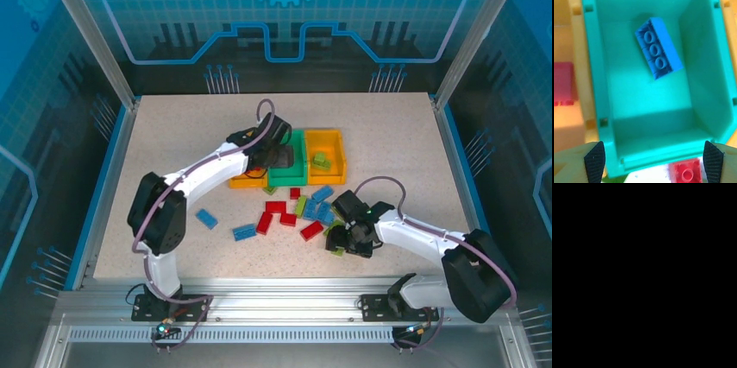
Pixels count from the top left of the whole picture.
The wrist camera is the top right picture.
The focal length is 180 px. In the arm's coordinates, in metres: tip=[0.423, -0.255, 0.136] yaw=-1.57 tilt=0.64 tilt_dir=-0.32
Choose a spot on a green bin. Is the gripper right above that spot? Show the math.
Green bin: at (643, 128)
Going straight down, the gripper lands at: (631, 128)
Gap right in the image ≈ 0.014 m
Gap up in the image ≈ 0.000 m
Image right, in the arm's axes = (cos(yaw), sin(yaw)) = (cos(-1.57), sin(-1.57)) = (0.001, -1.000)
Image up, in the arm's axes = (-sin(yaw), cos(yaw)) = (1.000, 0.001)
Move = gap right * image right + gap up * image up = 0.014 * (0.001, -1.000) + 0.000 * (1.000, 0.001) = (0.000, -0.014) m
New position = tip + move = (0.423, -0.255) + (0.000, -0.014) = (0.423, -0.269) m
Distance to move = sqrt(0.000^2 + (-0.014)^2) = 0.014 m
Lined up (within 0.02 m)? 0.014 < 0.02, so yes
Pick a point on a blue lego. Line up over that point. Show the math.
Blue lego: at (658, 47)
Going straight down, the gripper lands at: (631, 128)
Gap right in the image ≈ 0.025 m
Gap up in the image ≈ 0.090 m
Image right, in the arm's axes = (cos(yaw), sin(yaw)) = (cos(-1.57), sin(-1.57)) = (0.001, -1.000)
Image up, in the arm's axes = (-sin(yaw), cos(yaw)) = (1.000, 0.001)
Move = gap right * image right + gap up * image up = 0.025 * (0.001, -1.000) + 0.090 * (1.000, 0.001) = (0.090, -0.025) m
New position = tip + move = (0.423, -0.255) + (0.090, -0.025) = (0.513, -0.280) m
Distance to move = sqrt(0.090^2 + (-0.025)^2) = 0.093 m
Lined up to begin with (within 0.02 m)? 0.093 >= 0.02, so no
